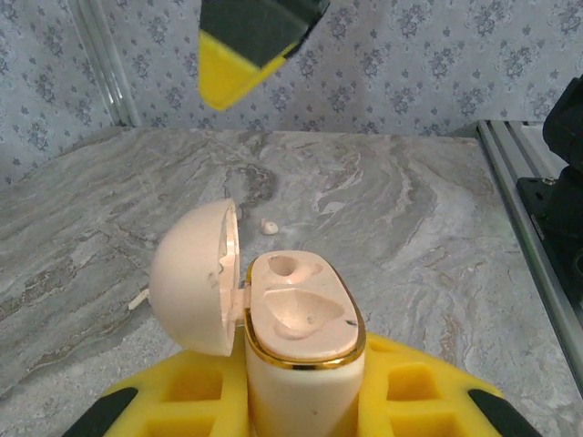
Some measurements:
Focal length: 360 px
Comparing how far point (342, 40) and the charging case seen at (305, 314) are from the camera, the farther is point (342, 40).
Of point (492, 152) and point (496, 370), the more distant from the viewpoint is point (492, 152).
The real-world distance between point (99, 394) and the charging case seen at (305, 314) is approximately 10.8 in.
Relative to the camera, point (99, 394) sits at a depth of 10.6 in.
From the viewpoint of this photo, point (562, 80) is 21.0 in away.
